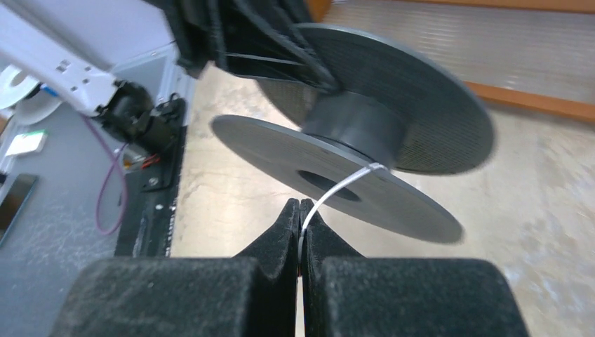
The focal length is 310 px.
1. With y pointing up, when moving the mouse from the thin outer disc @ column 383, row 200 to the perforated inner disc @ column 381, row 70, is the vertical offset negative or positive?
positive
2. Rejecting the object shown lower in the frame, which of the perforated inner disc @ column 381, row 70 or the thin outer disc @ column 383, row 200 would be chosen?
the perforated inner disc
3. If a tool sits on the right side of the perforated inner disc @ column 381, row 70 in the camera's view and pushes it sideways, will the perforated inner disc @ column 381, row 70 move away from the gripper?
no
